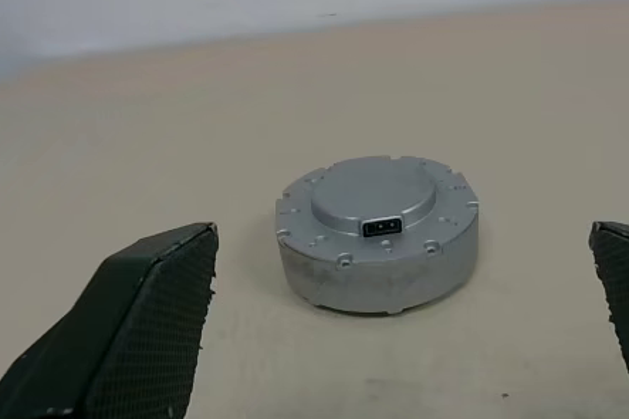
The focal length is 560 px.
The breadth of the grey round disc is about 8.1 centimeters.
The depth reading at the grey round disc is 21.8 centimeters.
